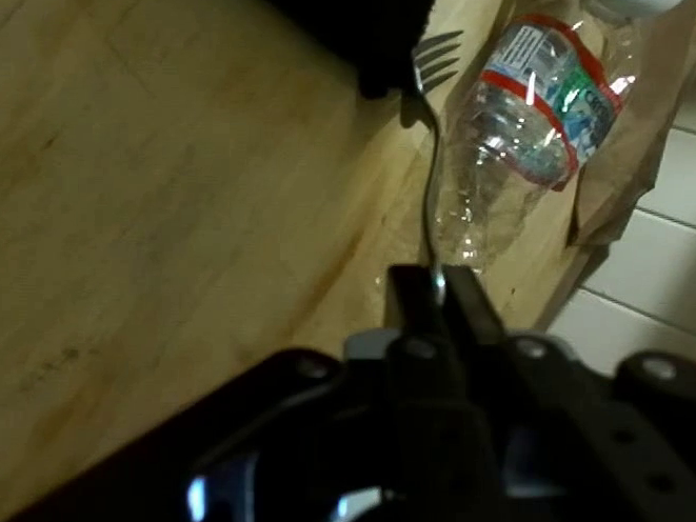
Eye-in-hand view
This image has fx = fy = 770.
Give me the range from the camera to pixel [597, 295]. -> 64.1 cm
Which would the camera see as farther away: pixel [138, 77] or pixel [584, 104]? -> pixel [584, 104]
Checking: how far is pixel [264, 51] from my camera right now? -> 24.6 cm
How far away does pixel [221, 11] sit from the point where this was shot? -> 22.5 cm
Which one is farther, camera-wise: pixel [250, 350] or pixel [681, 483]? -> pixel [250, 350]
